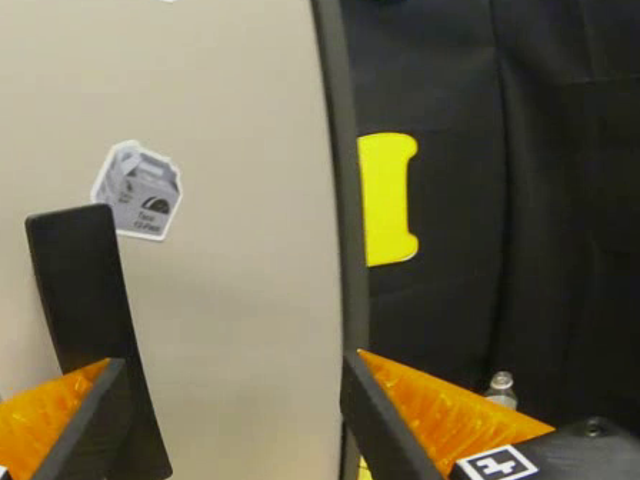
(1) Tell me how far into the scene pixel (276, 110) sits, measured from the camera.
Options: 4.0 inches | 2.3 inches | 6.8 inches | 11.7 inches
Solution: 11.7 inches
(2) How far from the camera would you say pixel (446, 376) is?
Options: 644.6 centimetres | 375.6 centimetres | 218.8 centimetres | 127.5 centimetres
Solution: 127.5 centimetres
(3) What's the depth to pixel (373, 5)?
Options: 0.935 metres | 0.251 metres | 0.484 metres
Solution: 0.935 metres
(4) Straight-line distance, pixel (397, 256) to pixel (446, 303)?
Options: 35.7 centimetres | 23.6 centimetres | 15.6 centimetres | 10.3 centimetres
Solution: 23.6 centimetres
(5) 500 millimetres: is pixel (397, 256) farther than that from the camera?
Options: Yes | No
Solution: Yes
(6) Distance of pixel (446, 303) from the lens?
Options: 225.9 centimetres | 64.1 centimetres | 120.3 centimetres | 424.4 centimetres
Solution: 120.3 centimetres
